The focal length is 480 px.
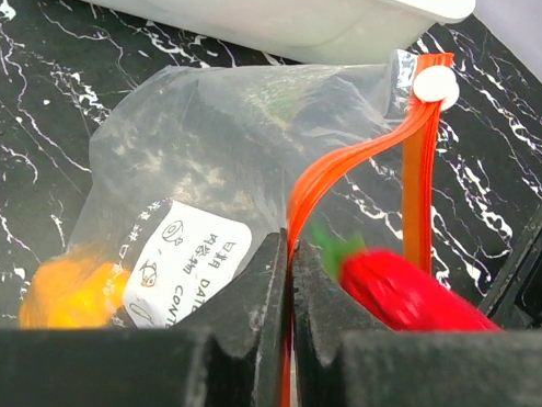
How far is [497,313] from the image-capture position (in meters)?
0.480

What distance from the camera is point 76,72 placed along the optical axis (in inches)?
16.71

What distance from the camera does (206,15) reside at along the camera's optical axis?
44.4 cm

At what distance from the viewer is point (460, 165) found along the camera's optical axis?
543 millimetres

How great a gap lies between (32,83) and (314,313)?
15.85 inches

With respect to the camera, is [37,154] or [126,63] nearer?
[37,154]

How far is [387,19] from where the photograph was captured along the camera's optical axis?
42.3 centimetres

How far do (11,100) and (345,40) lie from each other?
0.304 meters

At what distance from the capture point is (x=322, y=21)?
43.4cm

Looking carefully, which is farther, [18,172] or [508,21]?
[508,21]

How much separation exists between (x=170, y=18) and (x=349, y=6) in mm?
173

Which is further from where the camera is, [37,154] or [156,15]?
[156,15]

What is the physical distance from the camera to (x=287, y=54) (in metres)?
0.492

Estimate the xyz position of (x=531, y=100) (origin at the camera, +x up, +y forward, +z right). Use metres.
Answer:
(0.145, 0.639, 0.367)

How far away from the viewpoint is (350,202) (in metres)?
0.470

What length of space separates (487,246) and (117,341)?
1.768 feet

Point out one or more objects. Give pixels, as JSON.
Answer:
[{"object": "zip-top bag", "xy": [202, 138]}]

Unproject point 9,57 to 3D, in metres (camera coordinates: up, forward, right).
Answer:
(0.125, 0.410, -0.223)
